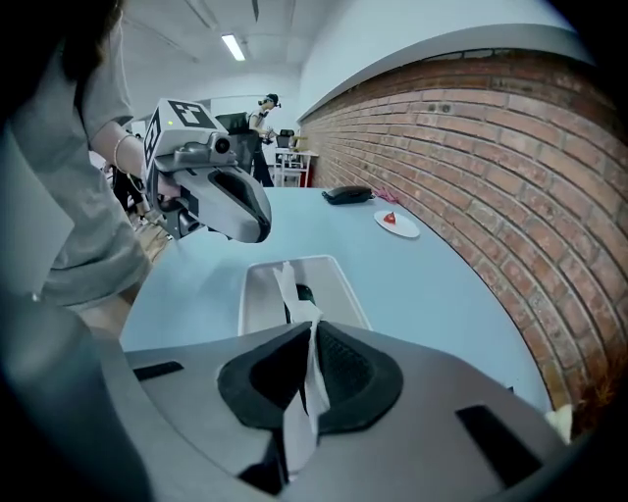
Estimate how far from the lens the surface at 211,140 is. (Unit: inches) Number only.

4.7

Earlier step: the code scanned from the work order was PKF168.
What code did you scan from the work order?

PKF168

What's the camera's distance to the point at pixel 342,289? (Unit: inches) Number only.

9.5

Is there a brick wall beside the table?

Yes, on the right.

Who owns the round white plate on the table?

I can't tell from the photo.

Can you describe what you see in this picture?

My gripper holds a thin white piece of material over a pale tray on a light blue table, with another gripper on the left, a brick wall on the right and a person in the background.

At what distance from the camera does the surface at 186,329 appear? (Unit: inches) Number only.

6.0

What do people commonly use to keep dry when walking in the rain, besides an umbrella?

A raincoat.

